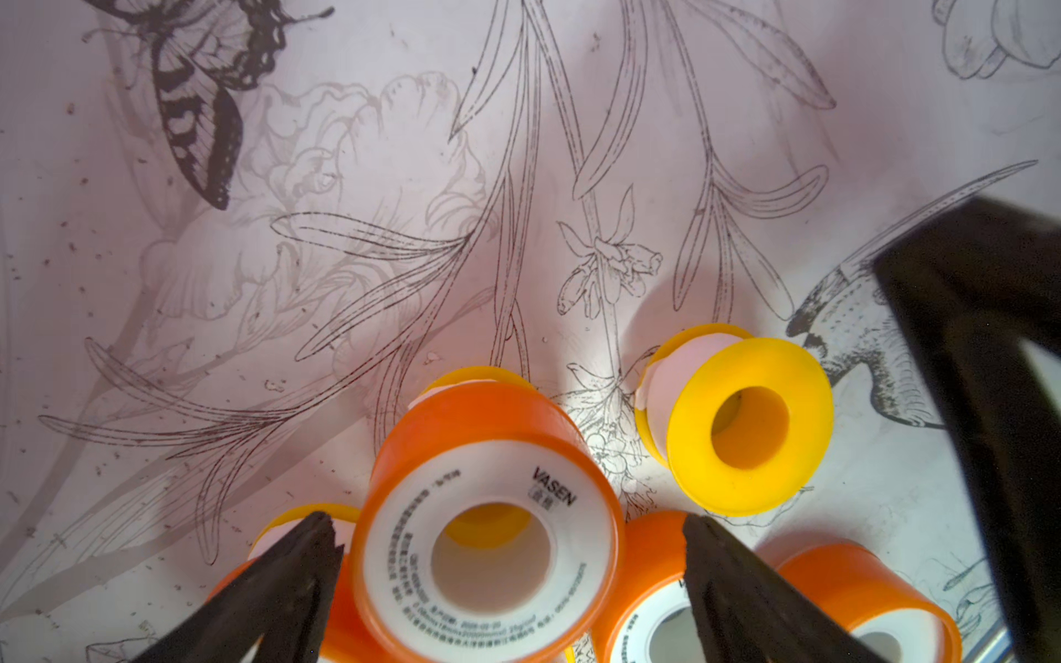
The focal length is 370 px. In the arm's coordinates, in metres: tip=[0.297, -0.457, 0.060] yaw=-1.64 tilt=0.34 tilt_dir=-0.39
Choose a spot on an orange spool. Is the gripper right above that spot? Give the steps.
Orange spool: pixel (488, 459)
Spot straight below the gripper: (500, 449)
Error right in the image ≈ -0.007 m
Error up in the image ≈ 0.024 m (measured parallel to the ground, though from here the point appears below the landing spot)
Image right, in the arm's axes = (cos(yaw), sin(yaw)) = (cos(-1.64), sin(-1.64)) = (-0.069, -0.998)
Image up, in the arm's axes = (-sin(yaw), cos(yaw)) = (0.998, -0.069)
Move = error right × image right + error up × image up = -0.007 × (-0.069, -0.998) + 0.024 × (0.998, -0.069) = (0.024, 0.005) m
Target = tip + move = (0.297, -0.457) + (0.024, 0.005) = (0.321, -0.452) m
Length of the move = √(0.024² + 0.005²) = 0.025 m
Lined up (within 0.02 m)? 0.025 ≥ 0.02, so no
